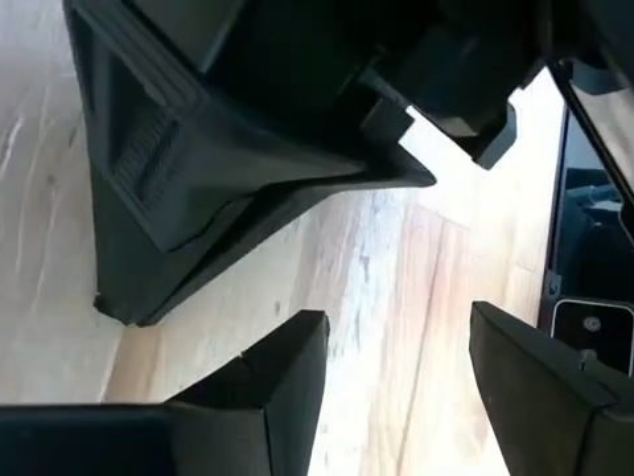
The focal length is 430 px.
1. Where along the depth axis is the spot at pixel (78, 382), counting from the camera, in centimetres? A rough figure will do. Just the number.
10
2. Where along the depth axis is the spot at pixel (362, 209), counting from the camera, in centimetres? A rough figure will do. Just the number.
16
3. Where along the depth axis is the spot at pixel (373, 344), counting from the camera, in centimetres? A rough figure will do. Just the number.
16
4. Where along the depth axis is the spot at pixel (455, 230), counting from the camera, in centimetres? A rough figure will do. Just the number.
19
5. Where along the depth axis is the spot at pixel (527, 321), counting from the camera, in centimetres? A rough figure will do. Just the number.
24
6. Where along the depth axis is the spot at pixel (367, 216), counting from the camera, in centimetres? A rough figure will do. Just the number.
16
